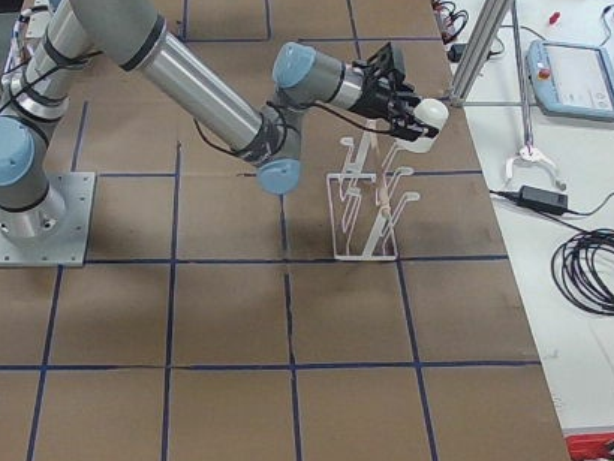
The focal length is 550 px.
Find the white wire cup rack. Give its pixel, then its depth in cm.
(363, 229), 120.7 cm
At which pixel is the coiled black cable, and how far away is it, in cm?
(574, 271), 123.9 cm
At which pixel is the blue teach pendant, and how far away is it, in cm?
(562, 78), 151.7 cm
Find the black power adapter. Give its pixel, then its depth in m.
(541, 198), 1.329 m
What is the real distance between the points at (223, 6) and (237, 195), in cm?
70.4
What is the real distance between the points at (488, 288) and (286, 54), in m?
0.624
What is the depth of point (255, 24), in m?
1.569
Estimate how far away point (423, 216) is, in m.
1.228
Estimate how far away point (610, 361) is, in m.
1.137
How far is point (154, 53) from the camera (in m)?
0.800
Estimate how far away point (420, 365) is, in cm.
105.7
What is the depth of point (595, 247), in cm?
124.1
